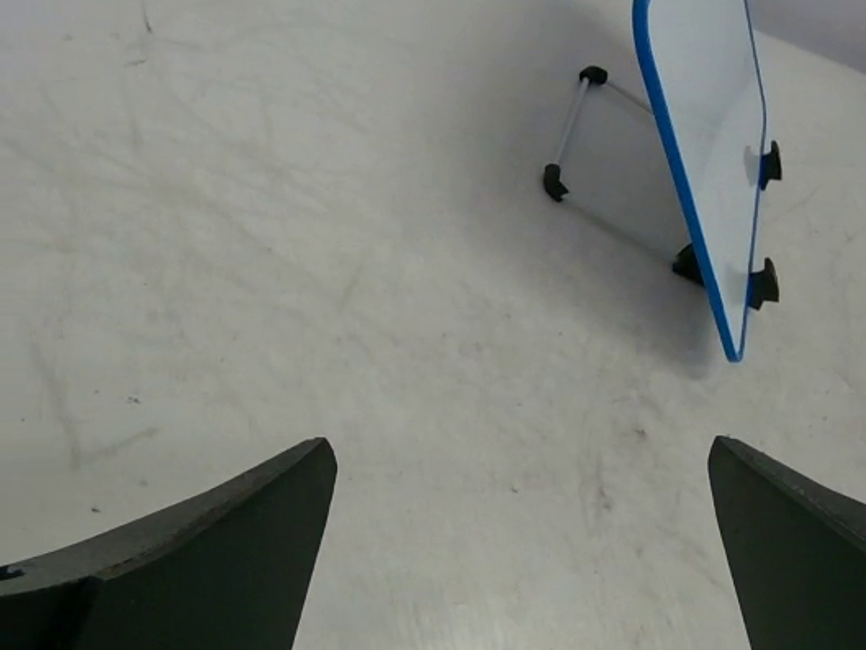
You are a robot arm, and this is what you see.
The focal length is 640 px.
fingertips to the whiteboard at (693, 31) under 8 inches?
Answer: no
